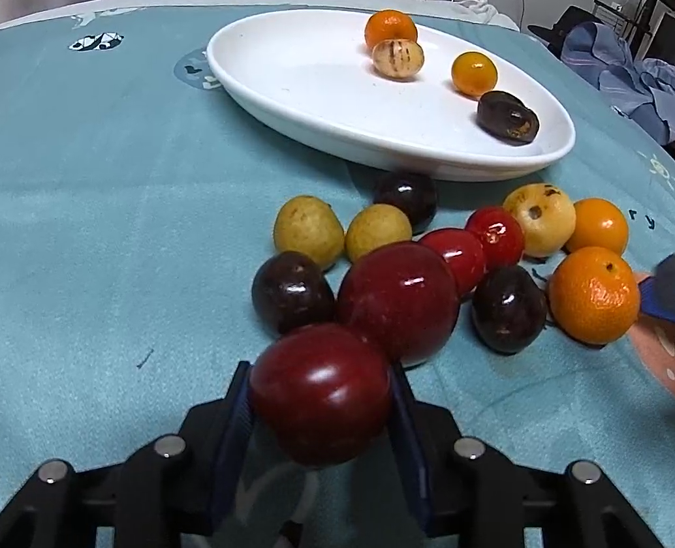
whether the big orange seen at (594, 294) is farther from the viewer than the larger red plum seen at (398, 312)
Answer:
yes
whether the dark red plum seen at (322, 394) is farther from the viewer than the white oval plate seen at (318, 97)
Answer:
no
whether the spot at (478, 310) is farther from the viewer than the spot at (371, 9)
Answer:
no
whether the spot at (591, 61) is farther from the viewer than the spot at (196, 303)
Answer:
yes
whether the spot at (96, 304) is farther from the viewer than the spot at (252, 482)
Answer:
yes
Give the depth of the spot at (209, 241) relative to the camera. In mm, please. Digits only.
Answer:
157
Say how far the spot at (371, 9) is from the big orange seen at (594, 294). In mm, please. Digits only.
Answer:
454
